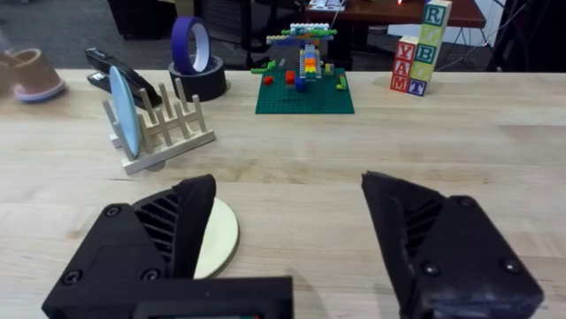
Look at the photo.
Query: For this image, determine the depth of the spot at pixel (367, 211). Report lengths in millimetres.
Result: 367 mm
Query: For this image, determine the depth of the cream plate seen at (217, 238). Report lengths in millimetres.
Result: 334 mm
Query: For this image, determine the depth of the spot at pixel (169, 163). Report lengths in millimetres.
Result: 436 mm
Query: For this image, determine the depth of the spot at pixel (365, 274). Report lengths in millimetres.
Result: 309 mm
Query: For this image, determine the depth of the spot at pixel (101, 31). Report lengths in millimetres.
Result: 3371 mm
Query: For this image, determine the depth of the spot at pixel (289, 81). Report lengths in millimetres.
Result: 569 mm
